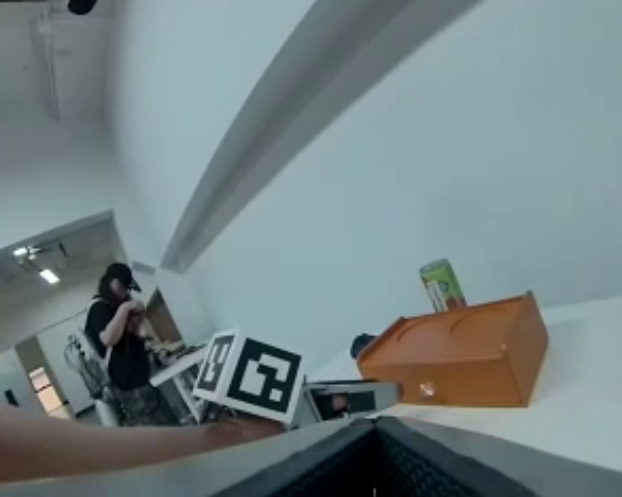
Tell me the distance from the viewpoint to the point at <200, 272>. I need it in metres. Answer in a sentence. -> The depth of the point at <200, 272> is 2.341 metres.
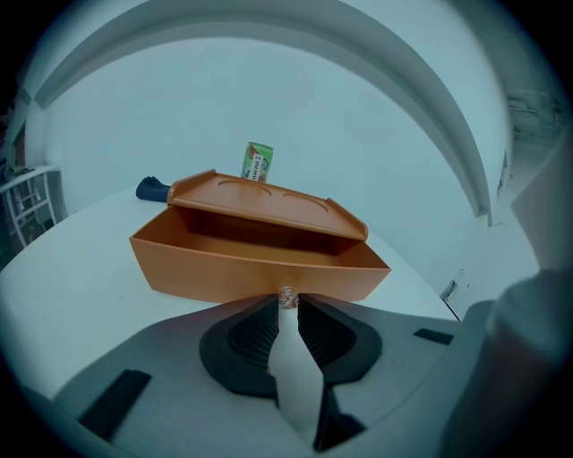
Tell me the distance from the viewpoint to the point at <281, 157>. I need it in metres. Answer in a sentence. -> The depth of the point at <281, 157> is 0.450 metres.
